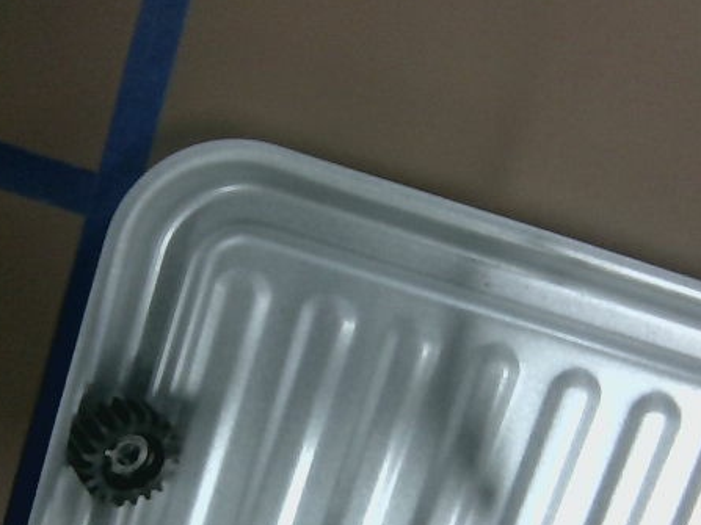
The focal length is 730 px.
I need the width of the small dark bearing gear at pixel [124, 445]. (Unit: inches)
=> 0.9 in.
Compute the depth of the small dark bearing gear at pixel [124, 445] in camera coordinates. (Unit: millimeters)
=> 157 mm.
